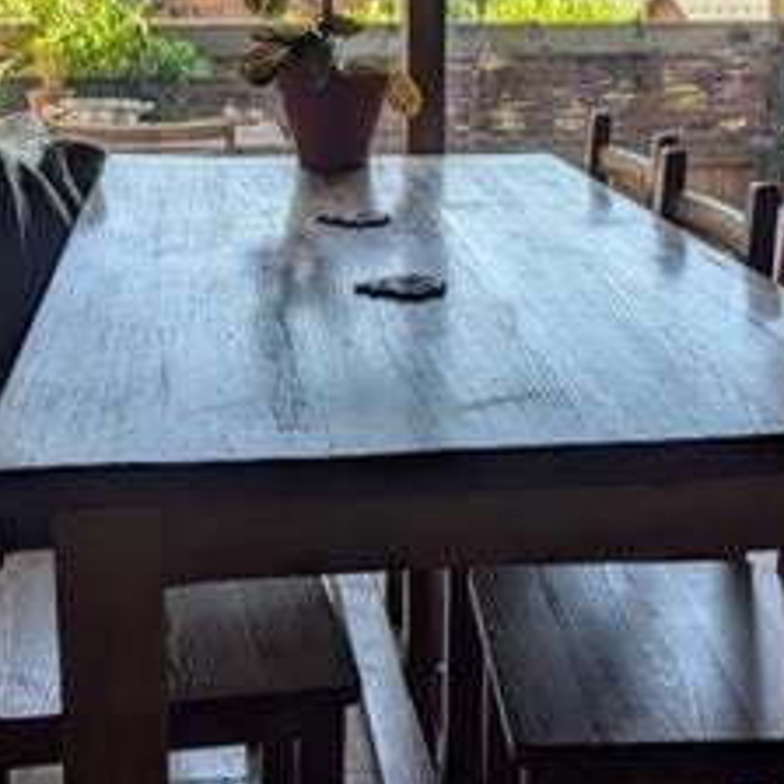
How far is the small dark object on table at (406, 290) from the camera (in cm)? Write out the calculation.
Edges: (353, 288), (447, 288)
Real size ≈ 10.5 cm
Size in the image = 447 - 353 = 94 px
Focal length ≈ 1680 px
Distance = focal length * real size / size in the image = 1680 * 10.5 / 94 = 187.7 cm
